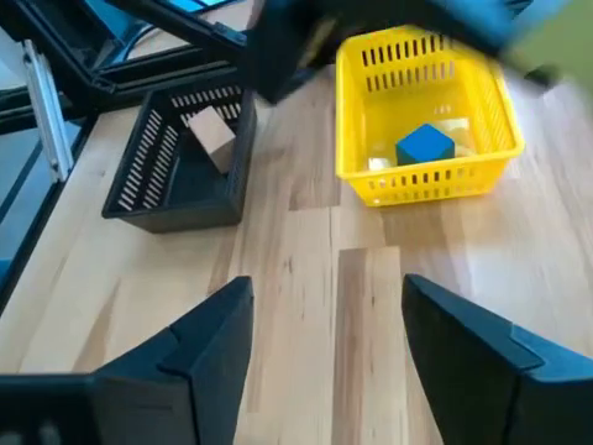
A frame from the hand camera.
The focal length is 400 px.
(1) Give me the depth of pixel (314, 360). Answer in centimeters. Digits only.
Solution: 26.3
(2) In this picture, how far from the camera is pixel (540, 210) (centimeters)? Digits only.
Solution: 27.2
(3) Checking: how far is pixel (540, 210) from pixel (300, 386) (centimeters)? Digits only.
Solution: 19.9
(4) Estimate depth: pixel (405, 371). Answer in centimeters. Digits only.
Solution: 24.3
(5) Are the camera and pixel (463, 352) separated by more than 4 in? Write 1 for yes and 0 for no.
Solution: 0
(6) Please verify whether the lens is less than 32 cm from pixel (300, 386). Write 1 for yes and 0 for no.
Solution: 1
